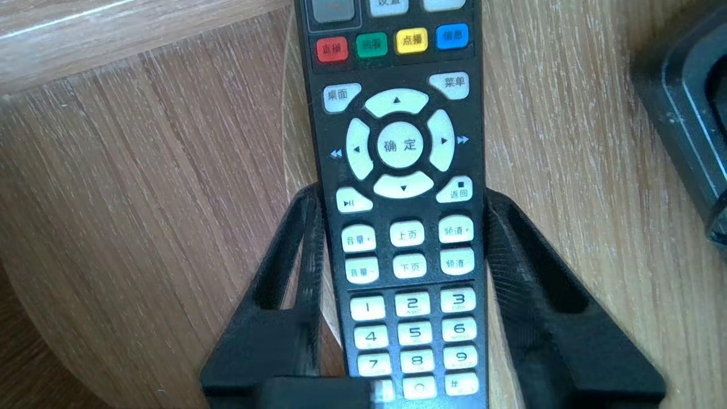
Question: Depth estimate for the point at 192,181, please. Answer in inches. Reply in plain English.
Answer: The range from the camera to the point at 192,181 is 8.3 inches.

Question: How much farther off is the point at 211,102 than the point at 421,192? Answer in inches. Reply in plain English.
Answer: The depth gap between the point at 421,192 and the farther point at 211,102 is 3.8 inches.

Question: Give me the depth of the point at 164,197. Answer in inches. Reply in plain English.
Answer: The scene depth at the point at 164,197 is 8.3 inches.

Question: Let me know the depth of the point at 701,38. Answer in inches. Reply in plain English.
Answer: From where the picture was taken, the point at 701,38 is about 4.6 inches away.

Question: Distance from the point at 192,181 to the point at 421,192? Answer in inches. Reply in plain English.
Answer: distance from the point at 421,192 to the point at 192,181 is roughly 6.1 inches

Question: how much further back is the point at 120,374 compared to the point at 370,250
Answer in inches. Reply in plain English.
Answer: The camera's distance to the point at 120,374 is greater than its distance to the point at 370,250 by 4.7 inches.

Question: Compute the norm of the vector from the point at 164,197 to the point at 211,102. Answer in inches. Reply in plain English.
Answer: Between the point at 164,197 and the point at 211,102, the distance is 2.4 inches.

